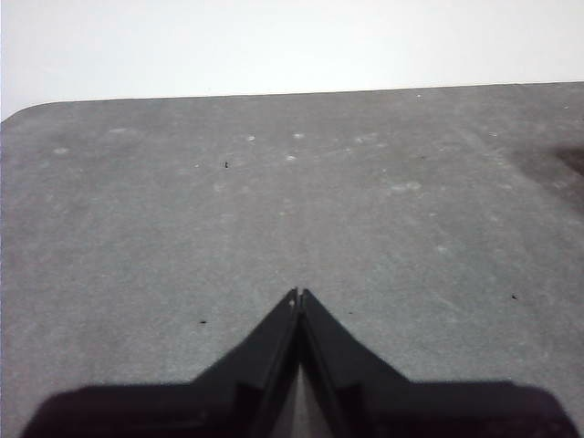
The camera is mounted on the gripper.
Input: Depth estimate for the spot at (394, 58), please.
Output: approximately 0.691m
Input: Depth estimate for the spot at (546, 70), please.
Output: approximately 0.727m
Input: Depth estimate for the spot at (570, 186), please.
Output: approximately 0.425m
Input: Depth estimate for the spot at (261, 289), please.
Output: approximately 0.301m
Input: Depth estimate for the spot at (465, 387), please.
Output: approximately 0.057m
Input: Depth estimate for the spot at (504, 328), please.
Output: approximately 0.268m
